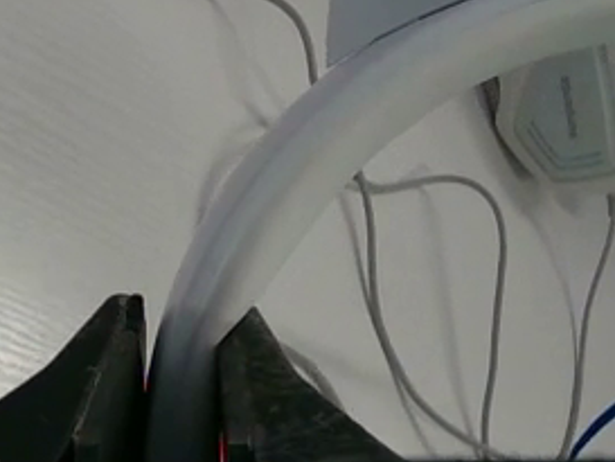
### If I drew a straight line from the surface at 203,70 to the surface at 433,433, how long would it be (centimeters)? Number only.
21.8

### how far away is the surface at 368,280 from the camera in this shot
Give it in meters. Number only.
0.442

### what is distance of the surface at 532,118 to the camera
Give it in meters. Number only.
0.555

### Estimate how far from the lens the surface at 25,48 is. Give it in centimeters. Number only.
31.0

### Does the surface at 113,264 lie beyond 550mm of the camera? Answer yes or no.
No

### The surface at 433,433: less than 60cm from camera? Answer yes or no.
Yes

